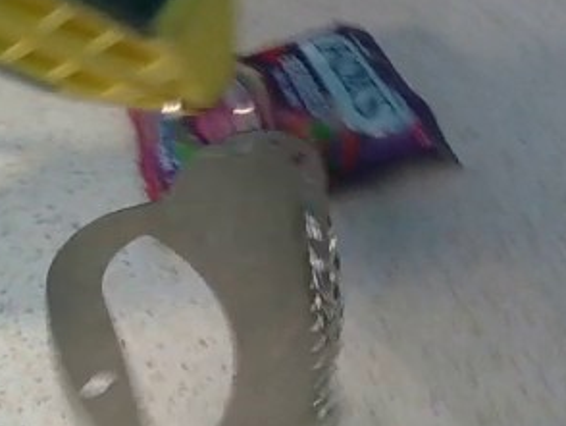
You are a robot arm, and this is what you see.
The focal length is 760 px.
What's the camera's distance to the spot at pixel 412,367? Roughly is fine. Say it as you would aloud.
Thirty-two centimetres.
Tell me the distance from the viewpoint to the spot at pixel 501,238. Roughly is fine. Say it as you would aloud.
Thirty-six centimetres.
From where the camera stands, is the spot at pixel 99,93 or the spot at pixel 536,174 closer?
The spot at pixel 99,93.
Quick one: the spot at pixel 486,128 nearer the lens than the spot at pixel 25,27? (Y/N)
N.
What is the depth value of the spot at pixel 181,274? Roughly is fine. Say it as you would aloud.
Thirty-eight centimetres.
